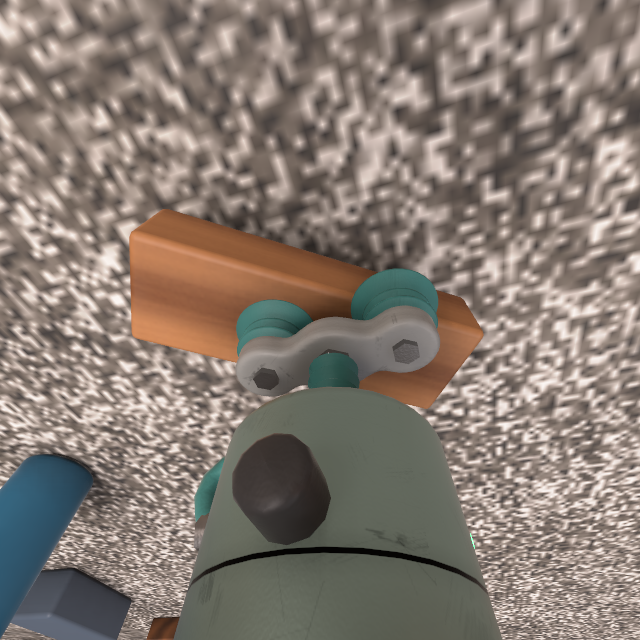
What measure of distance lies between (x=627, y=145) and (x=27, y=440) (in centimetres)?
45.0

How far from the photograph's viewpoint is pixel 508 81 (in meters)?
0.132

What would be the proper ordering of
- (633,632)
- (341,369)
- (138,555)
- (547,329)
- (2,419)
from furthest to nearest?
(633,632)
(138,555)
(2,419)
(547,329)
(341,369)

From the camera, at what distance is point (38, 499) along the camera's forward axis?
0.270 m

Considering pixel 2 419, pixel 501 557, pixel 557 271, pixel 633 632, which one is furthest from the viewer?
pixel 633 632

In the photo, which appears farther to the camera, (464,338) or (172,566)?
(172,566)

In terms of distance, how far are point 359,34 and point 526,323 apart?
0.171 metres

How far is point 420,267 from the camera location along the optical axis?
7.10 inches

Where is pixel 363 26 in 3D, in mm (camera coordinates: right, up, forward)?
(16, 109, 124)

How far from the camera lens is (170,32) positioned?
0.127 metres

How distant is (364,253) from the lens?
0.580ft

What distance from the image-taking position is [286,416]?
64mm

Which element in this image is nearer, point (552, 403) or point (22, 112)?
point (22, 112)

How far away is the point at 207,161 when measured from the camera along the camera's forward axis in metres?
0.153

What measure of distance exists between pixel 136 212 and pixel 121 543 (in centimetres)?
43.8

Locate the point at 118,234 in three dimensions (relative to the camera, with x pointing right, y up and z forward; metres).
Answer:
(-0.106, 0.045, 0.176)

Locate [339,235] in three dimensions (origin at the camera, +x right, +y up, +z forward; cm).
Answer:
(1.0, 4.4, 17.2)

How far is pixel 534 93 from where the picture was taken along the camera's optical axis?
0.134 m

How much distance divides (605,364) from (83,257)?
12.73 inches

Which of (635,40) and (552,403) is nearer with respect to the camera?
(635,40)

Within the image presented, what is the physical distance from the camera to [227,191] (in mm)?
161

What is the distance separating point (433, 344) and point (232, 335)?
0.079 meters

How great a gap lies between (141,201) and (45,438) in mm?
250
